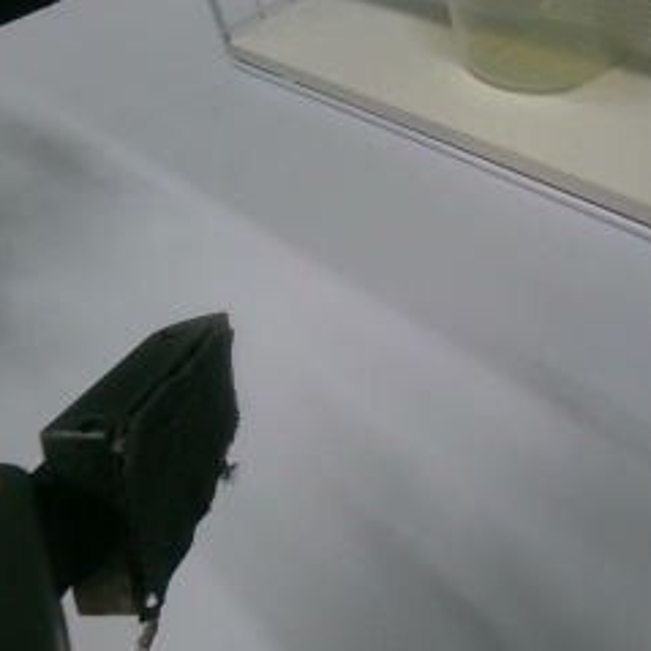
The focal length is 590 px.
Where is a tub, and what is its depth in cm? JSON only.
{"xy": [535, 39], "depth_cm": 26.4}
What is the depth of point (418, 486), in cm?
17.4
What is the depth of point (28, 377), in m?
0.220
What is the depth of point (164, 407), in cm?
7.4
